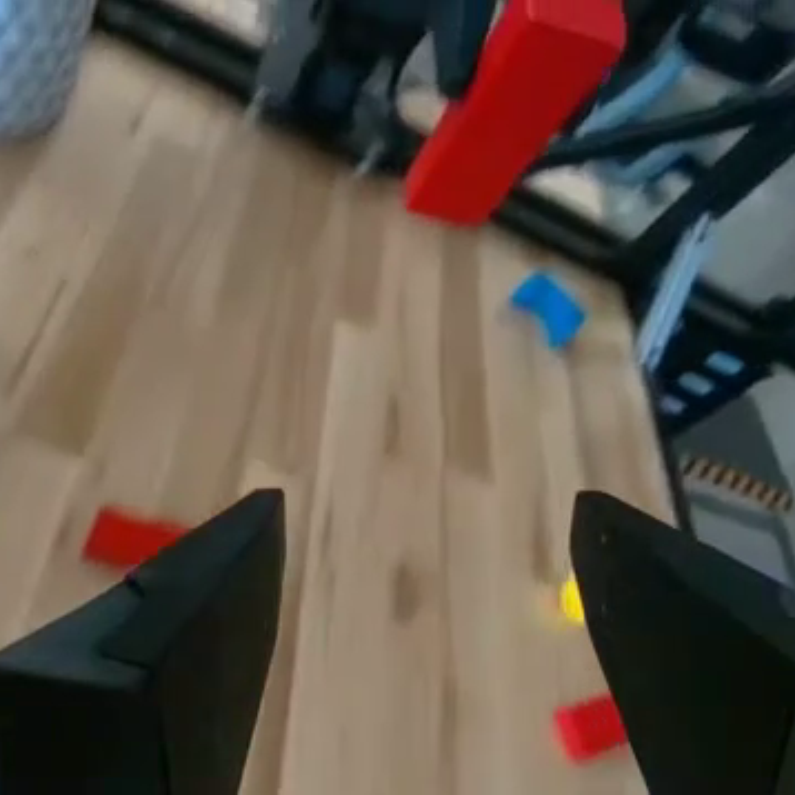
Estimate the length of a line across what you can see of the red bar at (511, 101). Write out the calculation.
Actual size ≈ 2.5 cm
Edge pixels: (475, 80), (559, 129)
Size in pixels = sqrt((559 - 475)^2 + (129 - 80)^2) = 97 px
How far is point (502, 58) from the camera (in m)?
0.17
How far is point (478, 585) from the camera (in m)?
0.46
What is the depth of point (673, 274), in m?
0.71
